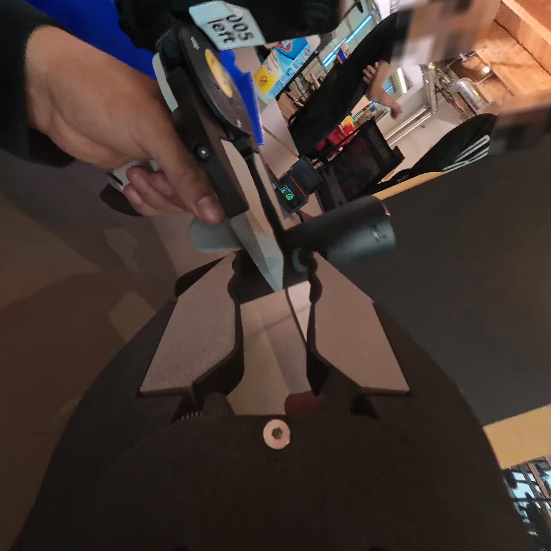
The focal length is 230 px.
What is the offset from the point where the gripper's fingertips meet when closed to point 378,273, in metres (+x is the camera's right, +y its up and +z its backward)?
(0.131, -0.012, -0.140)

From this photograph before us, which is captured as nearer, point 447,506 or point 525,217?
point 447,506

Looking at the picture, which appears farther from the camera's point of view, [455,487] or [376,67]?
[376,67]

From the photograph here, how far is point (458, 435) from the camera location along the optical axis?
0.175 feet

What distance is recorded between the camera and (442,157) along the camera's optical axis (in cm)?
108.4

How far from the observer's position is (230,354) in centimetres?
7.1

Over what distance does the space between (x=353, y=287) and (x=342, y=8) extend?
147 mm

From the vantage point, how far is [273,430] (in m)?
0.052

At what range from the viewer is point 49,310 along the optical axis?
0.156 metres

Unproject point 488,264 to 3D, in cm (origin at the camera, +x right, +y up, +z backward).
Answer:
(26.0, 1.4, -28.3)

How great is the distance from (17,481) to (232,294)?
0.152 m

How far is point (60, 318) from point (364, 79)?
190.6 cm

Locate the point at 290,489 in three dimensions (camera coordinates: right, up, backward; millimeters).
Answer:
(3, -39, -42)

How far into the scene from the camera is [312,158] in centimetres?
246.8

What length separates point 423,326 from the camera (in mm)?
277

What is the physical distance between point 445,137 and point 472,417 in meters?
1.441

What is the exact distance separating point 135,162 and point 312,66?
6169 mm

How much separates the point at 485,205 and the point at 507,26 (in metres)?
6.407

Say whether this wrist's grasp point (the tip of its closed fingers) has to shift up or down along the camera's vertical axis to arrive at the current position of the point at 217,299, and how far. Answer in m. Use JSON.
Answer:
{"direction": "down", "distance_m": 0.024}

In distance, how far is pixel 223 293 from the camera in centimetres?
9.7

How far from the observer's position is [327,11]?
119mm

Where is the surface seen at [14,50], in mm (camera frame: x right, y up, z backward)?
(-130, 112, -115)

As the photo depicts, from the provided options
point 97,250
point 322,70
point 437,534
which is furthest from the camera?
point 322,70

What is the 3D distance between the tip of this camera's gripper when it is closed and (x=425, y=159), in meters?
1.327

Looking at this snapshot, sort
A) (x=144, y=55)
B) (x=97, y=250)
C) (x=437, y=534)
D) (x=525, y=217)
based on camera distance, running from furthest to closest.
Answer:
(x=525, y=217)
(x=144, y=55)
(x=97, y=250)
(x=437, y=534)

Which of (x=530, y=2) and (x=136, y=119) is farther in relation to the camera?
(x=530, y=2)

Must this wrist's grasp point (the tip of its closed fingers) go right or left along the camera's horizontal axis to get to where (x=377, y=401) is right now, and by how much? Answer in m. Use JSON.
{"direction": "right", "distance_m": 0.027}
